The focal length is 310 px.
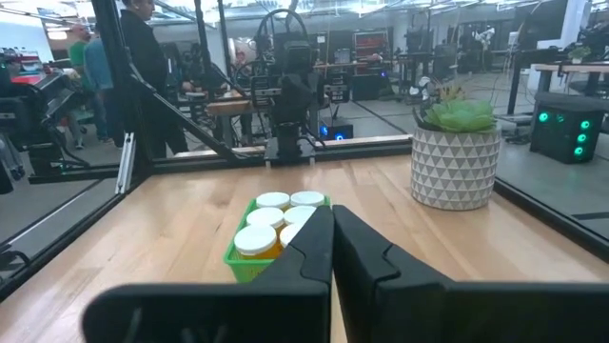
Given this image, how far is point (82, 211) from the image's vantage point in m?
0.593

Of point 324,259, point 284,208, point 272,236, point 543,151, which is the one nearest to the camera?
point 324,259

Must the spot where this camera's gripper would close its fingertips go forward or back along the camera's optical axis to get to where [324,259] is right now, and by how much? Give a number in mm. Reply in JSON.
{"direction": "back", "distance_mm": 42}

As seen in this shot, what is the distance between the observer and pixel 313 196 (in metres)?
0.419

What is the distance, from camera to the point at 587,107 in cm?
278.0

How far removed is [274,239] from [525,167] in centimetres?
343.7

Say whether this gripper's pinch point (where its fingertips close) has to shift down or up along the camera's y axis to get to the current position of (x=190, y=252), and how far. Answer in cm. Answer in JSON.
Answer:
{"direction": "down", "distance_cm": 9.6}

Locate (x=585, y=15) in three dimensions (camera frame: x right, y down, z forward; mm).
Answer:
(2828, -1549, 3075)

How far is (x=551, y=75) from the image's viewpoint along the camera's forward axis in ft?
10.643

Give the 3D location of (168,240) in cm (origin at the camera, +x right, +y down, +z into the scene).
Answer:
(-20.4, 10.6, 46.7)

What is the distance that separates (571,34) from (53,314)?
4.453 metres

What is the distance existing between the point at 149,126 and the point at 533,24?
409.6cm

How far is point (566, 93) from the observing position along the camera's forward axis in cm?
312.5

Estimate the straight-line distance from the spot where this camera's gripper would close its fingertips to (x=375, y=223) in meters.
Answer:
0.384

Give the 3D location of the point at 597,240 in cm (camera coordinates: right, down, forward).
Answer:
(35.2, 8.4, 36.7)

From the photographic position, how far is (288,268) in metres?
0.063

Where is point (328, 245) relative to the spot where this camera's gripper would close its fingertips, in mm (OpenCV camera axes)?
(-4, -1, -35)

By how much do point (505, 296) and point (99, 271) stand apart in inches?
19.20

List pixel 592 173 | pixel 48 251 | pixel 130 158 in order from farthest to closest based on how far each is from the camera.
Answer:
1. pixel 592 173
2. pixel 130 158
3. pixel 48 251

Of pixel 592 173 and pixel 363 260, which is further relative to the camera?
pixel 592 173

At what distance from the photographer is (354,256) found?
7.3 cm

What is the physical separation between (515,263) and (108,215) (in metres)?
0.643

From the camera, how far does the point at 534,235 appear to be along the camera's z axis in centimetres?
41.4

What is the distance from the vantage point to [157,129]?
0.766 m

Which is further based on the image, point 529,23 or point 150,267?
point 529,23

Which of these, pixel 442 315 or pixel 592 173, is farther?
pixel 592 173

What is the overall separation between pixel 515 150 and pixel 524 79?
0.965 metres
